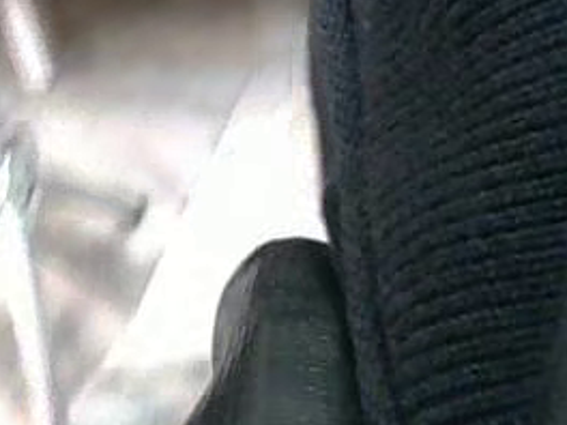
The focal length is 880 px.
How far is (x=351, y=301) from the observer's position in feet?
0.217

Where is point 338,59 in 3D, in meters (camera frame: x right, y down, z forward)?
(0.005, -0.012, 0.070)

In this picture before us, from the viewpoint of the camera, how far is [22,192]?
27.66 inches

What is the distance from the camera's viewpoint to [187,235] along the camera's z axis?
103.2cm

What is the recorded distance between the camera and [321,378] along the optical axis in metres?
0.063

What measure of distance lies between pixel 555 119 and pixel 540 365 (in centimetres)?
1.7

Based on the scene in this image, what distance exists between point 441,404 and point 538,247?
1.2 cm

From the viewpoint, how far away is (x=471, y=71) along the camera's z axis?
0.059 m

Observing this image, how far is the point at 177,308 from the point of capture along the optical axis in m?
0.964

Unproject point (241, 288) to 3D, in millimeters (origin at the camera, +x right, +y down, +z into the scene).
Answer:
(-4, 7, 83)

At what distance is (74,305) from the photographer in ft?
3.214

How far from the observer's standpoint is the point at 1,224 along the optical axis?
0.680 meters

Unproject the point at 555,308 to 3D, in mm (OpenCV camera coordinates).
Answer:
(18, 6, 58)

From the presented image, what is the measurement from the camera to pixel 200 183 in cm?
108.4
